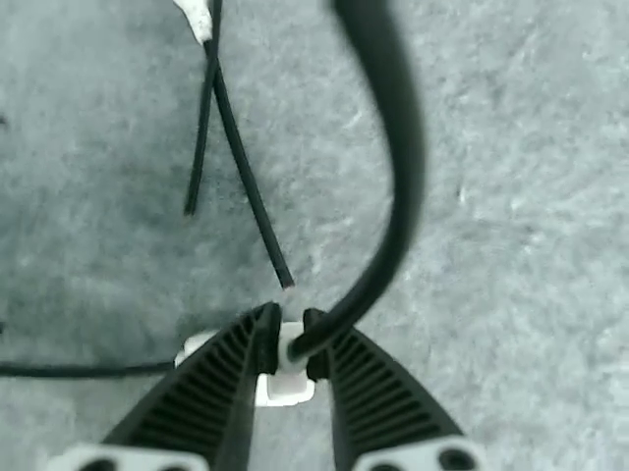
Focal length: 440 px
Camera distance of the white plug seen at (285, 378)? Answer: 11.9 cm
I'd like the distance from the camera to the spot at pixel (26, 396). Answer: 21.5 cm
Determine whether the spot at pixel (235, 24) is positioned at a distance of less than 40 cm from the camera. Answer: Yes
